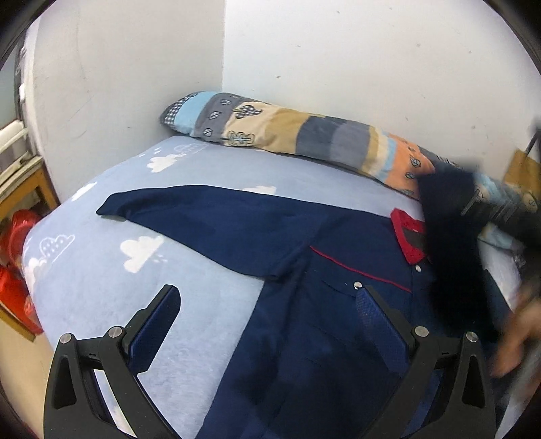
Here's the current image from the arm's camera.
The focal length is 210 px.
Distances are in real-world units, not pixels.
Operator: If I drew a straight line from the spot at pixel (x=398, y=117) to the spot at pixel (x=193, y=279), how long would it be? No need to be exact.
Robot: 117 centimetres
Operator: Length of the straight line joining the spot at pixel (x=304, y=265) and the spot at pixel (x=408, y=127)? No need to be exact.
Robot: 106 centimetres
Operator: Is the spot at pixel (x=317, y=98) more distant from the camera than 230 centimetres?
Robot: nope
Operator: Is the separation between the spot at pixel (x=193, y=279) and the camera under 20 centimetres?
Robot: nope
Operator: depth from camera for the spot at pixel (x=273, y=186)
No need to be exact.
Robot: 53 centimetres
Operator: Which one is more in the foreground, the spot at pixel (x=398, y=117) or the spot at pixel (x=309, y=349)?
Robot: the spot at pixel (x=309, y=349)
